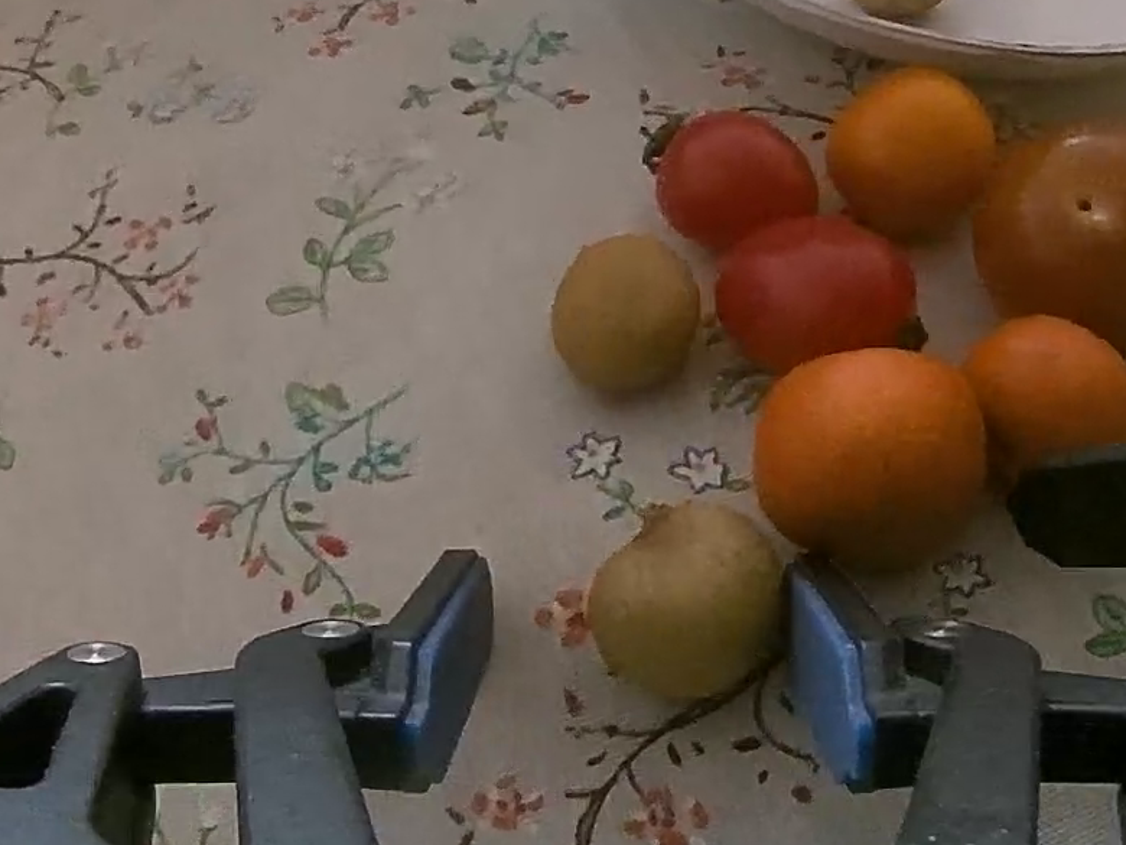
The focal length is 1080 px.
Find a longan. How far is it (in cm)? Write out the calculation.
Pixel: (689, 598)
Edge pixels: (626, 683), (762, 528)
Size in the image = sqrt((762 - 626)**2 + (683 - 528)**2) = 206 px
Actual size ~ 3.0 cm
Depth = focal length * actual size / size in the image = 1080 * 3.0 / 206 = 15.7 cm
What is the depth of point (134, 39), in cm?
26.1
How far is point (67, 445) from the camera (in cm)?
18.6
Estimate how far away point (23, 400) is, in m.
0.191
